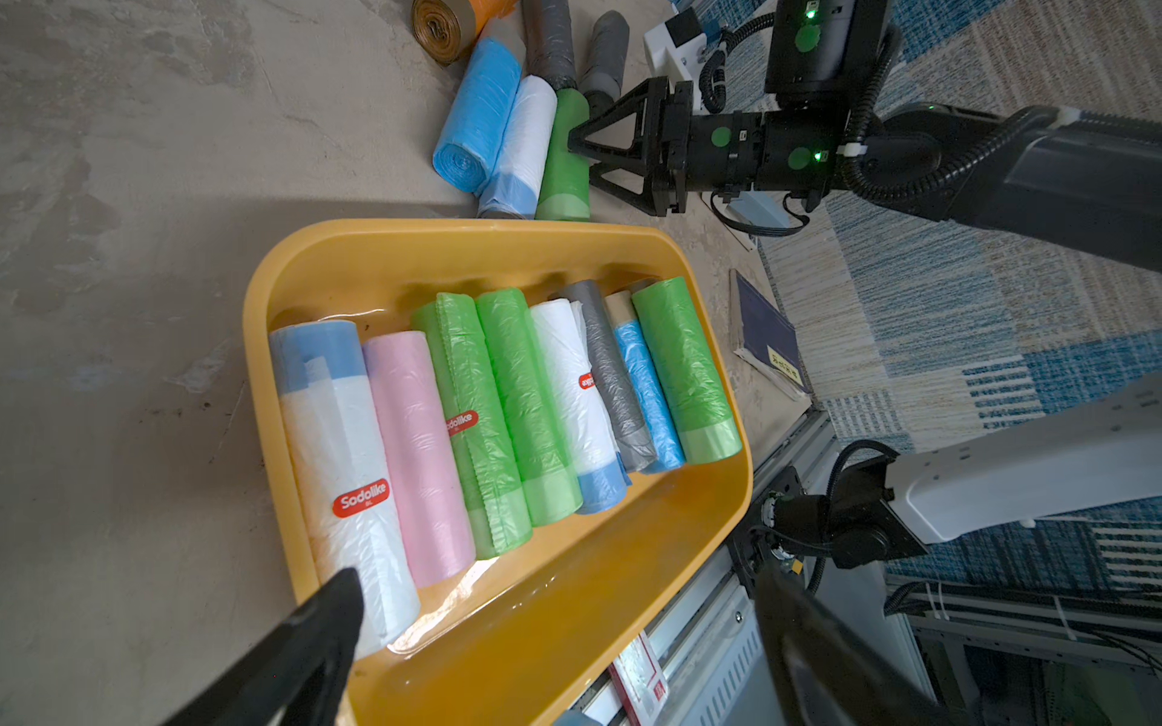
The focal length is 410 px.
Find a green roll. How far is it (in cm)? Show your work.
Location: (667, 316)
Opposite edges: (659, 381), (713, 362)
Size in pixels = sqrt((713 - 659)^2 + (381 - 362)^2) = 57 px
True size: about 4.6 cm
Depth = focal length * true size / size in pixels = 410 * 4.6 / 57 = 33.1 cm
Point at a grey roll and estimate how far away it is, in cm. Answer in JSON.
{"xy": [610, 376], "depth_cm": 32.0}
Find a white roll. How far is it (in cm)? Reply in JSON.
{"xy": [321, 374], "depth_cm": 19.4}
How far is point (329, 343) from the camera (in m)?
0.200
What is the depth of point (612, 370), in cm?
32.2
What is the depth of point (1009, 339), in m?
0.544
